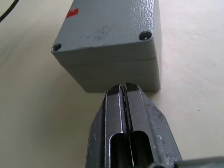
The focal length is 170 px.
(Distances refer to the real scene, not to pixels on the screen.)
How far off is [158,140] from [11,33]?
28.8cm

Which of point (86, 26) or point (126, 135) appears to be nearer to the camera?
point (126, 135)

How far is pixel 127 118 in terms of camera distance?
0.234 ft

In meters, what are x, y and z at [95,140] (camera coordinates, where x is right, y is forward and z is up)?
(-0.006, 0.063, -0.021)

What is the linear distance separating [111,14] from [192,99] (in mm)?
84

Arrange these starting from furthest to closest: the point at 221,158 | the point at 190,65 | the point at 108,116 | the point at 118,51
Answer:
1. the point at 190,65
2. the point at 118,51
3. the point at 108,116
4. the point at 221,158

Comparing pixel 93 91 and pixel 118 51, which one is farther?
pixel 93 91

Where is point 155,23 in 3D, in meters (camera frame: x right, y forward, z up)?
(0.028, 0.109, 0.039)

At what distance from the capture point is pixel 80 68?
0.120 m

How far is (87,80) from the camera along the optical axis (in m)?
0.132

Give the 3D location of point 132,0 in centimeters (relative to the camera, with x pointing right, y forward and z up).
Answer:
(1.5, 11.9, 5.9)

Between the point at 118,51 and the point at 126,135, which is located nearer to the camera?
the point at 126,135

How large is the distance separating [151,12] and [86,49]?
47 mm

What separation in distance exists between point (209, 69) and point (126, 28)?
7.8 cm

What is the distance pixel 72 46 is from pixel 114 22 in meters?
0.031

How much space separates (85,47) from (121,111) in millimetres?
49

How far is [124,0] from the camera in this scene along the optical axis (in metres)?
0.122

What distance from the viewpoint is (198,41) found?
14.9 centimetres

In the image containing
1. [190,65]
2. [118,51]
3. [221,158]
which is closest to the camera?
[221,158]

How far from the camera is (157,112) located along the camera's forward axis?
7.1cm

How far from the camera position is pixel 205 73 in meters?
0.131

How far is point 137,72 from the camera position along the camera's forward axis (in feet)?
0.377

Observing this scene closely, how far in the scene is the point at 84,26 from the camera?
119mm
